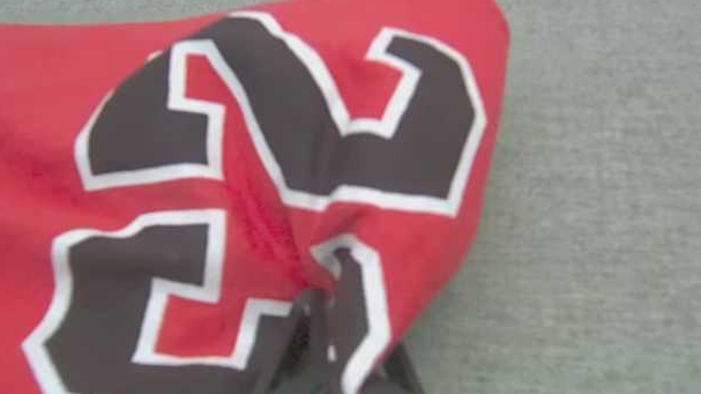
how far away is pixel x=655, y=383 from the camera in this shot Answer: 9.8 cm
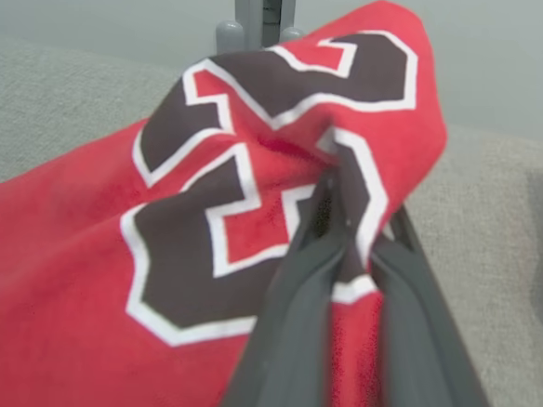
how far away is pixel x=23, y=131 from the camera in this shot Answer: 27.3 cm
